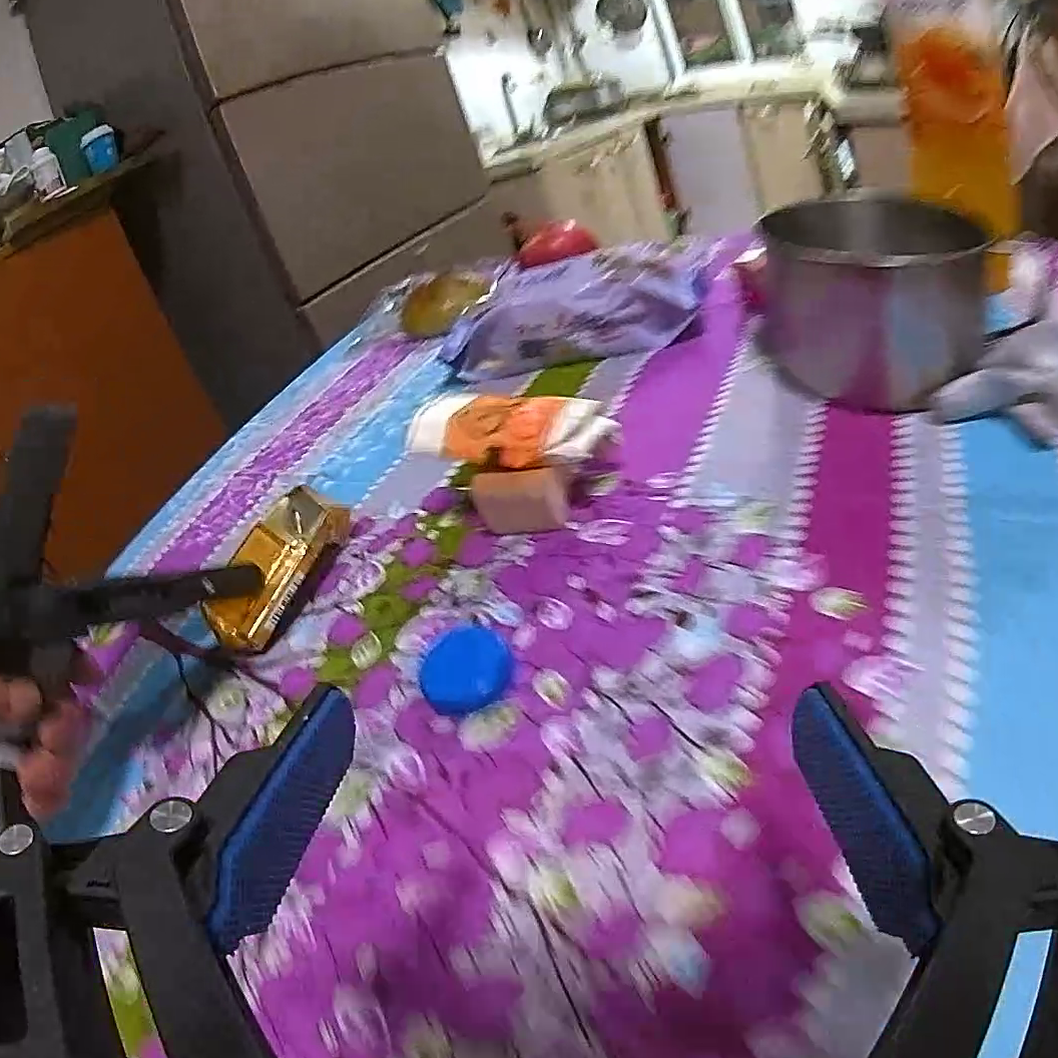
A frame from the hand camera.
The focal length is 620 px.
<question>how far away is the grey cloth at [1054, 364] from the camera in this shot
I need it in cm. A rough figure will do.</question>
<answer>About 23 cm.</answer>
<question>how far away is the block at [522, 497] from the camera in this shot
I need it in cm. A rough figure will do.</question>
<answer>About 29 cm.</answer>
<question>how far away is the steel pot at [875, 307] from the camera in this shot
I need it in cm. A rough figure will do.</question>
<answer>About 26 cm.</answer>
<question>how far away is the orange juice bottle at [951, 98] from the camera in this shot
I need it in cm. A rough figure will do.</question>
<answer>About 28 cm.</answer>
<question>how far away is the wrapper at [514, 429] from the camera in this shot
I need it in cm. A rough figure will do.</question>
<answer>About 29 cm.</answer>
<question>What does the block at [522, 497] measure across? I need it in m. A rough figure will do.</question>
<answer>About 0.03 m.</answer>
